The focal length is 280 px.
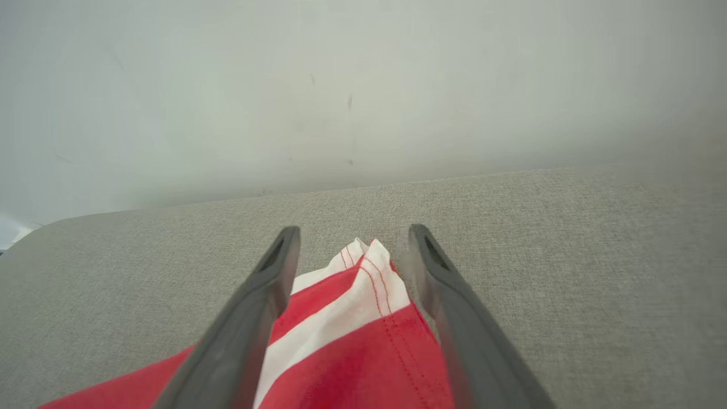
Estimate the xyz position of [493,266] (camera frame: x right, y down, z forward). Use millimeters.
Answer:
(65, 20, 138)

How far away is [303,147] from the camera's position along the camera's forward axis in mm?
391

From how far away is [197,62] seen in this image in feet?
1.028

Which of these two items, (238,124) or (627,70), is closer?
(627,70)

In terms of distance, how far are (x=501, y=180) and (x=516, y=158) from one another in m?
0.216

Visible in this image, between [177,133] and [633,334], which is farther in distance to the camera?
[177,133]

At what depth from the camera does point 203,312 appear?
7.11 inches

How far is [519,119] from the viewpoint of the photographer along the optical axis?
0.314m

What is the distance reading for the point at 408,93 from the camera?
0.310 metres

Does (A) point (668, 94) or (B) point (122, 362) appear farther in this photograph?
(A) point (668, 94)

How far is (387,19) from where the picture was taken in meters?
0.257

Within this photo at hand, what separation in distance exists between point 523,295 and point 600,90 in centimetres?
28.7

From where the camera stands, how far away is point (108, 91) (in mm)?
359

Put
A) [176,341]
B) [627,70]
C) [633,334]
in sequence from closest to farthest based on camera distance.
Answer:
[633,334] → [176,341] → [627,70]

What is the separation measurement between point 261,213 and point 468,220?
0.557 feet

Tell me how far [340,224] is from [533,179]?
12.6cm

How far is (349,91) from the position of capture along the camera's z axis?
0.317 metres

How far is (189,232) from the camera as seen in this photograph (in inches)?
9.99

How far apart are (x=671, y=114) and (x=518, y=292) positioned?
340 mm

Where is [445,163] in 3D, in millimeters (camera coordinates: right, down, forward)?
(111, -85, 376)

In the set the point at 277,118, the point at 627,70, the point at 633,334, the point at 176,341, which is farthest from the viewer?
the point at 277,118

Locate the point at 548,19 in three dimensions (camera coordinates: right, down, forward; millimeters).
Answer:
(165, -185, 238)

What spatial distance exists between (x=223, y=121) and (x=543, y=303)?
16.26 inches
